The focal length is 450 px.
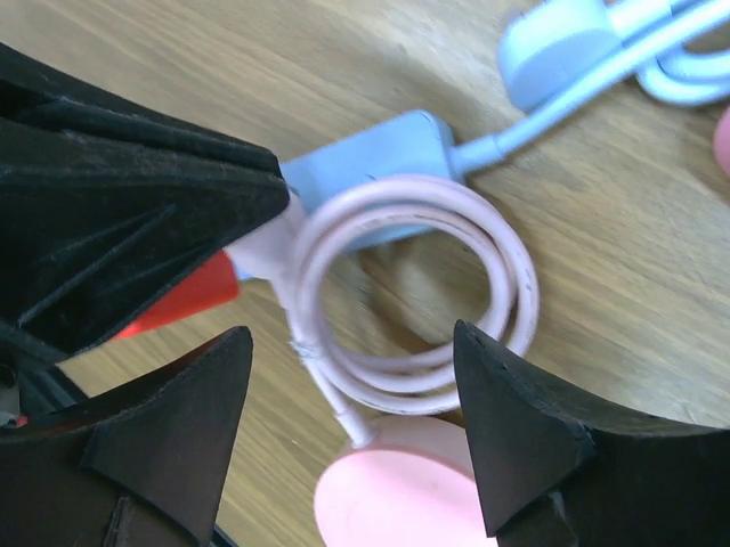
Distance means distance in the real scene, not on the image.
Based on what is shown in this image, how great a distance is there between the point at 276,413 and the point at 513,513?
0.20 m

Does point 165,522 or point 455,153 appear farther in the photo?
point 455,153

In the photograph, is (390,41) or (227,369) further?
(390,41)

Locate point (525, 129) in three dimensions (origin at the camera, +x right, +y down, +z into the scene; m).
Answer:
(0.055, -0.051, 0.156)

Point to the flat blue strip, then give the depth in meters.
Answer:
[365, 165], 0.177 meters

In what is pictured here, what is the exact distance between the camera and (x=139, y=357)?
316 mm

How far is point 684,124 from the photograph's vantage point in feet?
0.50

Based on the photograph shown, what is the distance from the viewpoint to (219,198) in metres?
0.13

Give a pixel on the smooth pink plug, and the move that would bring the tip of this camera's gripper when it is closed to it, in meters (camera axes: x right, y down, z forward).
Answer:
[265,244], offset (-0.033, -0.031, 0.019)

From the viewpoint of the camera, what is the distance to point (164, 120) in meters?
0.12

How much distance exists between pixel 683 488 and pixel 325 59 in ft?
0.67

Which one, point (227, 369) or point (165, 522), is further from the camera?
point (227, 369)

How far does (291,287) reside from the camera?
0.580 feet

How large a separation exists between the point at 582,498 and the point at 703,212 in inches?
5.41

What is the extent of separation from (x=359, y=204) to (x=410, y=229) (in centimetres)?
2.4

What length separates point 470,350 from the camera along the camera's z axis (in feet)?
0.41

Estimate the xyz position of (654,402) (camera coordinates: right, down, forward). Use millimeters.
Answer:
(113, 50, 175)

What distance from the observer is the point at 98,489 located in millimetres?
65

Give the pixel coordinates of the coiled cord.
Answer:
[399, 382]

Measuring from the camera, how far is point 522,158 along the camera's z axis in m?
0.18
